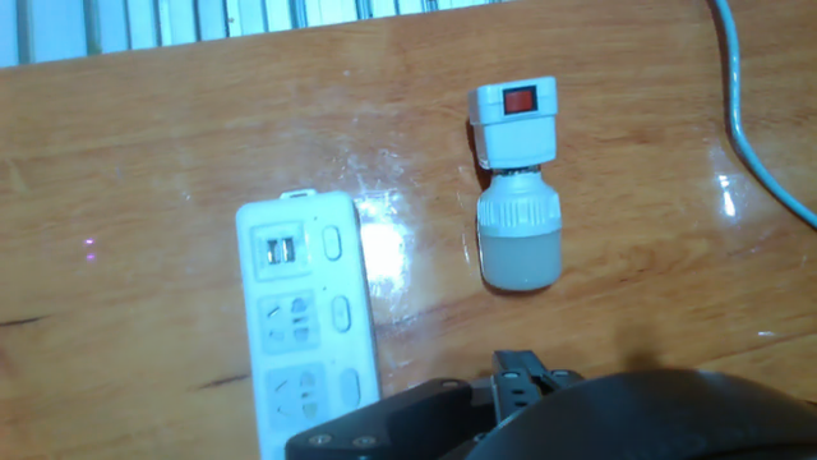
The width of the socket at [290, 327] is 3.2 cm.
